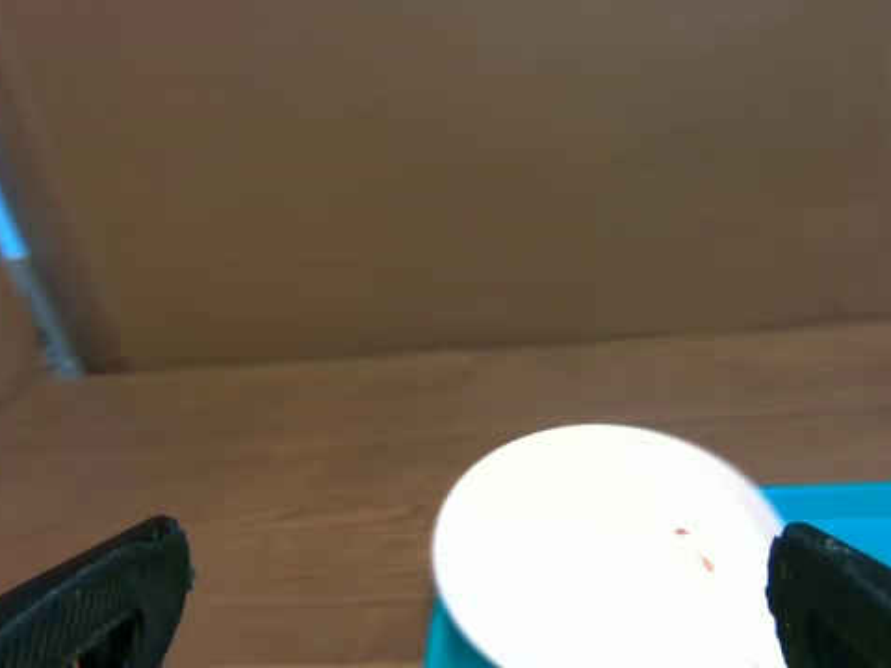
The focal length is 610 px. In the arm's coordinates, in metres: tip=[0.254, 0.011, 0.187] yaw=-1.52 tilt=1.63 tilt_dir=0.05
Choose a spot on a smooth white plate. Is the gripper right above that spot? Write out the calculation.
Smooth white plate: at (607, 531)
Going straight down, the gripper lands: below the image
Offset right in the image ~ 0.061 m
Offset up in the image ~ 0.211 m
Image right, in the arm's axes = (cos(yaw), sin(yaw)) = (cos(-1.52), sin(-1.52)) = (0.051, -0.999)
Image up, in the arm's axes = (-sin(yaw), cos(yaw)) = (0.999, 0.051)
Move = offset right * image right + offset up * image up = 0.061 * (0.051, -0.999) + 0.211 * (0.999, 0.051) = (0.214, -0.050) m
New position = tip + move = (0.254, 0.011) + (0.214, -0.050) = (0.468, -0.039) m
Length of the move = sqrt(0.214**2 + (-0.050)**2) = 0.220 m
Lined up (within 0.02 m)? 0.220 >= 0.02, so no
